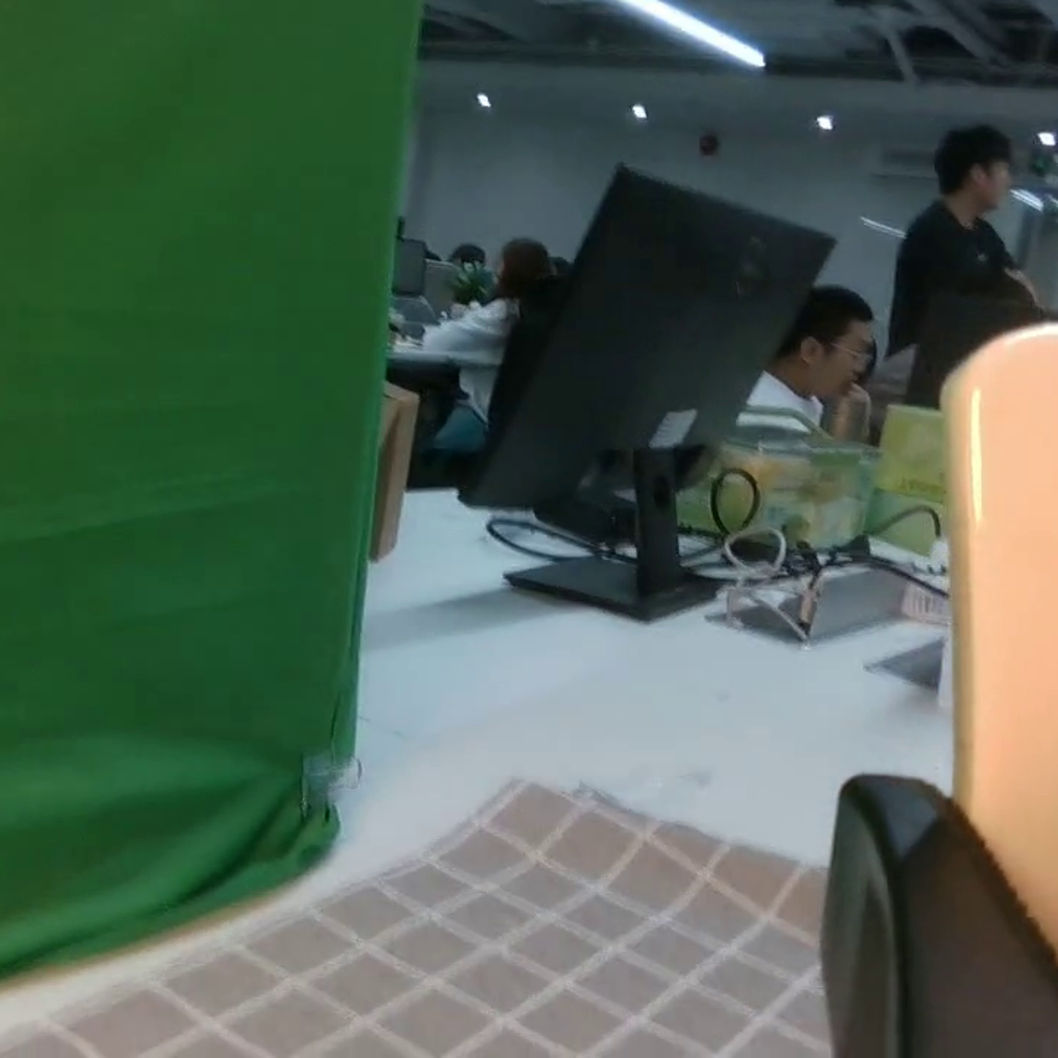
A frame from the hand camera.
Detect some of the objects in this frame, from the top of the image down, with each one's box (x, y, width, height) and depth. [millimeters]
1. black computer monitor: [461, 168, 374, 452], 1266 mm
2. clear plastic bin: [677, 423, 202, 125], 1780 mm
3. black plastic part: [505, 450, 212, 172], 1408 mm

